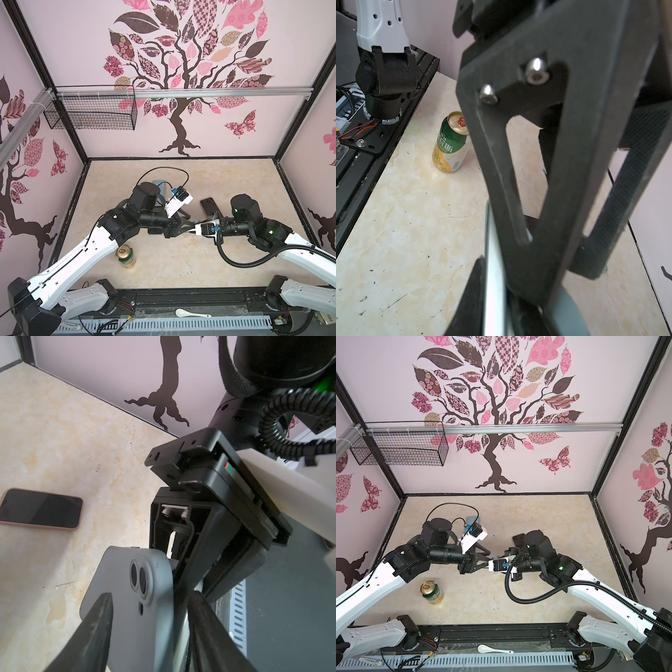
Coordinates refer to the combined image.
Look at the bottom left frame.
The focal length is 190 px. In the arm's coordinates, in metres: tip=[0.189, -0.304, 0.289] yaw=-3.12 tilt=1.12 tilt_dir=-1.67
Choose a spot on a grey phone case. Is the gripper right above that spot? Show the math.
Grey phone case: at (147, 629)
Going straight down, the gripper lands at: (147, 604)
Gap right in the image ≈ 0.002 m
Gap up in the image ≈ -0.010 m
Image right, in the arm's axes = (cos(yaw), sin(yaw)) = (cos(-3.12), sin(-3.12)) = (-1.000, -0.022)
Image up, in the arm's axes = (-sin(yaw), cos(yaw)) = (0.022, -1.000)
Move = gap right · image right + gap up · image up = 0.002 · (-1.000, -0.022) + (-0.010) · (0.022, -1.000) = (-0.002, 0.010) m
Target = tip + move = (0.189, -0.304) + (-0.002, 0.010) = (0.187, -0.294) m
Distance to move = √((-0.002)² + 0.010²) = 0.010 m
Lined up (within 0.02 m)? 0.010 < 0.02, so yes
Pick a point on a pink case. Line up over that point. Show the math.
Pink case: at (38, 509)
Going straight down, the gripper lands at: (147, 604)
Gap right in the image ≈ -0.163 m
Gap up in the image ≈ 0.193 m
Image right, in the arm's axes = (cos(yaw), sin(yaw)) = (cos(-3.12), sin(-3.12)) = (-1.000, -0.022)
Image up, in the arm's axes = (-sin(yaw), cos(yaw)) = (0.022, -1.000)
Move = gap right · image right + gap up · image up = -0.163 · (-1.000, -0.022) + 0.193 · (0.022, -1.000) = (0.167, -0.189) m
Target = tip + move = (0.189, -0.304) + (0.167, -0.189) = (0.356, -0.493) m
Distance to move = √(0.167² + (-0.189)²) = 0.252 m
Already lined up (within 0.02 m)? 0.252 ≥ 0.02, so no
